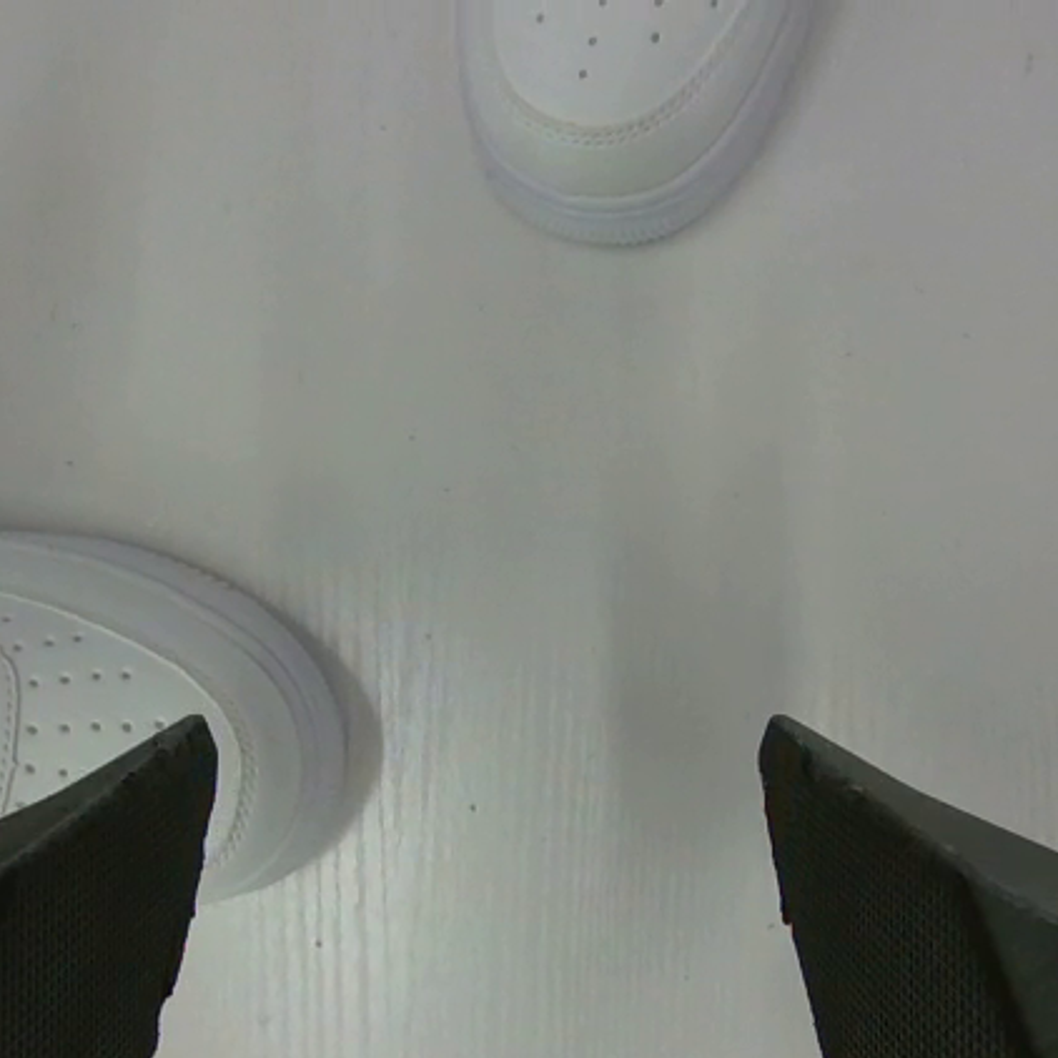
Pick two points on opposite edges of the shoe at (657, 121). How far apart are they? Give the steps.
Physical size ≈ 7.9 cm
Edge pixels: (472, 121), (770, 121)
Size in pixels = 770 − 472 = 298 px
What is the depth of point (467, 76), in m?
0.259
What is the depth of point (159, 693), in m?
0.244
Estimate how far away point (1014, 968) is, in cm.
7.5
